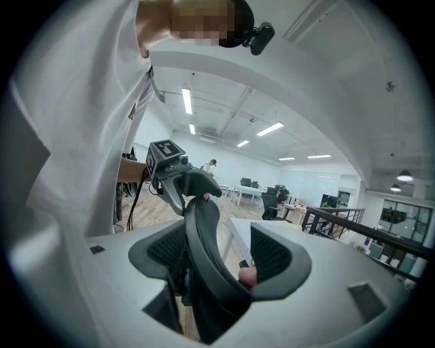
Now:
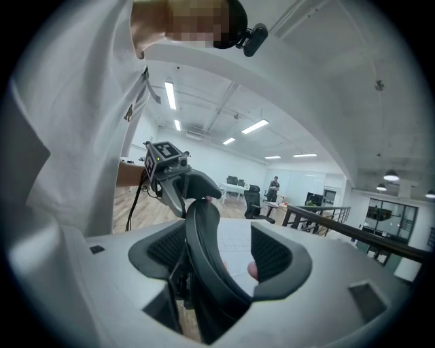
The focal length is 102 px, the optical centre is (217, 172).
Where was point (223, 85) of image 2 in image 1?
[237, 90]
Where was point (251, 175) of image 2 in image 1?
[265, 176]
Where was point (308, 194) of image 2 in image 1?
[324, 195]
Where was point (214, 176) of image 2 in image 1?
[227, 178]
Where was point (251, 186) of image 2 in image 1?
[269, 188]
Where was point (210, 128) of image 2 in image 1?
[223, 131]
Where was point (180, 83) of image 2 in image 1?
[195, 89]
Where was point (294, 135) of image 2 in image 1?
[308, 136]
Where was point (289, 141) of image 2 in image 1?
[303, 142]
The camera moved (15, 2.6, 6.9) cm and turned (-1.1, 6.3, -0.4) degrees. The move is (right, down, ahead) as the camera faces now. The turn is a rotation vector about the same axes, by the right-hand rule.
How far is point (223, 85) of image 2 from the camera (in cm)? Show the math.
Match in image 1: (237, 90)
Lens distortion: too large to triangulate
Depth by eye ≈ 208.0 cm
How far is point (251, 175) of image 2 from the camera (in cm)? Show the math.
Match in image 1: (265, 176)
Lens distortion: small
With the camera's turn undone = (265, 176) rotated by (1.1, -6.3, 0.4) degrees = (252, 174)
Shift in x = 252 − 251 = 1 px, too small to triangulate
Depth by eye ≈ 555.2 cm
